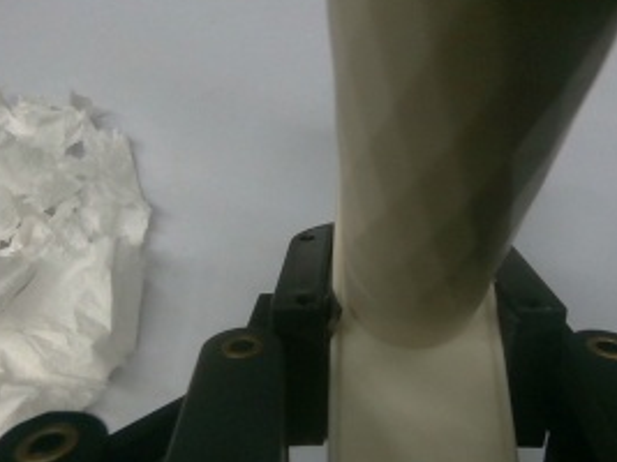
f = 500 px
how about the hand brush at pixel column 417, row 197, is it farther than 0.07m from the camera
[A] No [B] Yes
A
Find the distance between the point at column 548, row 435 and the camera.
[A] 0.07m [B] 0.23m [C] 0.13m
A
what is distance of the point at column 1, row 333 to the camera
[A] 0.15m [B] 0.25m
A
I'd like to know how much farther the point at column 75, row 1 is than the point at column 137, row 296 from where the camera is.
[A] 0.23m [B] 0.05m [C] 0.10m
C
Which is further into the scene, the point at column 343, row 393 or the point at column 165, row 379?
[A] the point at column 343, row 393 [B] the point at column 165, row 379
B
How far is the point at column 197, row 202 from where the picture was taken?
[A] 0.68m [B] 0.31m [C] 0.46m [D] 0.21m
D
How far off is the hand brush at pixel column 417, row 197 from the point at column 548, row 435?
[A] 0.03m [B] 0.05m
B
